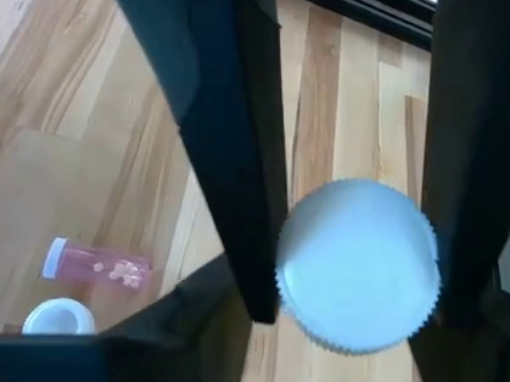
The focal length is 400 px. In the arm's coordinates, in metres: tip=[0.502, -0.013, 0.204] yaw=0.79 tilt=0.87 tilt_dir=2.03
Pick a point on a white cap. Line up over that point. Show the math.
White cap: pixel (357, 267)
Where the gripper would land: (332, 259)
Error right in the picture: about -0.015 m (measured parallel to the ground, though from here the point appears right of the landing spot)
Error up in the picture: about -0.015 m
Picture right, in the arm's axes = (cos(yaw), sin(yaw)) = (cos(0.79), sin(0.79)) = (0.704, 0.710)
Picture up, in the arm's axes = (-sin(yaw), cos(yaw)) = (-0.710, 0.704)
Move = error right * picture right + error up * picture up = -0.015 * (0.704, 0.710) + (-0.015) * (-0.710, 0.704) = (0.000, -0.021) m
Goal = tip + move = (0.502, -0.013) + (0.000, -0.021) = (0.502, -0.034) m
Distance to move = sqrt(0.000^2 + (-0.021)^2) = 0.021 m
Already lined up (within 0.02 m)? 0.021 >= 0.02, so no
